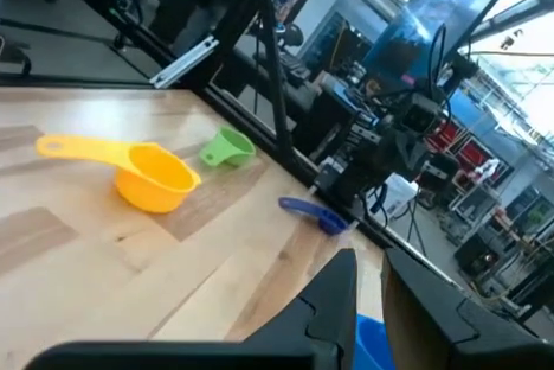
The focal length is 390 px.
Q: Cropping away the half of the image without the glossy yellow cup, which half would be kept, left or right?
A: left
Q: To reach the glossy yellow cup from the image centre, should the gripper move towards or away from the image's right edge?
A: away from
